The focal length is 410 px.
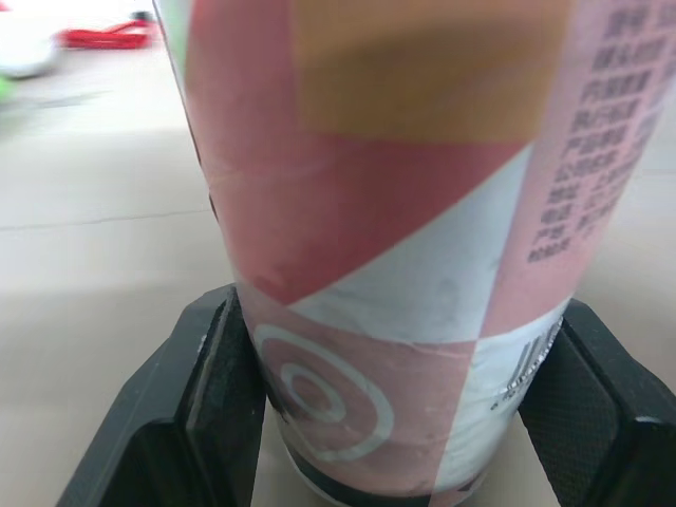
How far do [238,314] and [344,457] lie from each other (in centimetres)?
3.0

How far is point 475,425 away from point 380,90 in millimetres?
51

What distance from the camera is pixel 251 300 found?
0.061 meters

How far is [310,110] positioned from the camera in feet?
0.152

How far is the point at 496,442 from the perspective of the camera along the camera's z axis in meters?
0.072

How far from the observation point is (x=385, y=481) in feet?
0.227

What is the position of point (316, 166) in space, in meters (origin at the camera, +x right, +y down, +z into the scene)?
(-0.003, -0.011, 0.050)

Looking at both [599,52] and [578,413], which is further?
[578,413]

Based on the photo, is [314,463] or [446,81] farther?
[314,463]

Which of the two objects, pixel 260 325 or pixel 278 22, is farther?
pixel 260 325

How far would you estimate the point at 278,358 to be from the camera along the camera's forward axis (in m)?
0.063

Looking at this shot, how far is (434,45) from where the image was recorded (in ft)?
0.131

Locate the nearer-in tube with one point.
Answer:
[402,242]

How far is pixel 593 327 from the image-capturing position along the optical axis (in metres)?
0.069

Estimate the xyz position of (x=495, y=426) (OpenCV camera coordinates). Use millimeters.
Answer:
(26, 28, 67)

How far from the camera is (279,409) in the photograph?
73 millimetres

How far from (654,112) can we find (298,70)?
0.043 meters

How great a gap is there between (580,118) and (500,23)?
15 mm
